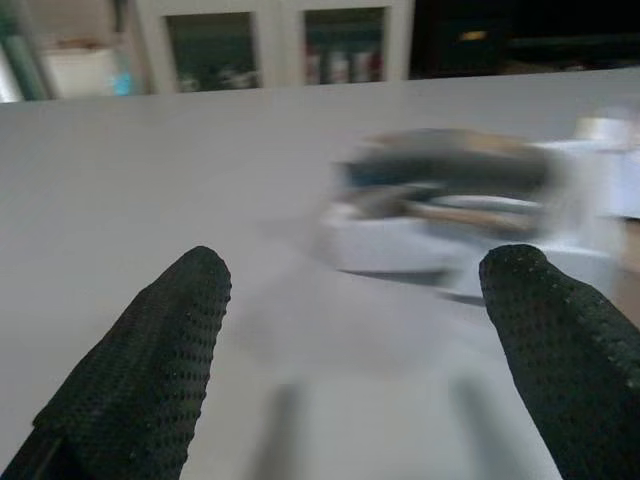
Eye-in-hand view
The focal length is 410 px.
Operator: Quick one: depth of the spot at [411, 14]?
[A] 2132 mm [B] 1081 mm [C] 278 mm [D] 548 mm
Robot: B
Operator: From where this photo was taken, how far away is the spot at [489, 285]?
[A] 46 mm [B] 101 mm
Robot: B
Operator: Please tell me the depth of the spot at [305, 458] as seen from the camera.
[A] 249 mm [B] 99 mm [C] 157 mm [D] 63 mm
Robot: C
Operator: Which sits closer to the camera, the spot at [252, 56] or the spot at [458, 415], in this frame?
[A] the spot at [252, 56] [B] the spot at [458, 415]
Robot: B
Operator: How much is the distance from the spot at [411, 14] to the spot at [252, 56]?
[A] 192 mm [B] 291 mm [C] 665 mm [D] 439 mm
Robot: D
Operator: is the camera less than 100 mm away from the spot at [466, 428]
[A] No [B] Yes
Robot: A
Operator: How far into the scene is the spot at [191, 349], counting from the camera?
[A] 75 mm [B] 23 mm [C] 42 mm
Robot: A
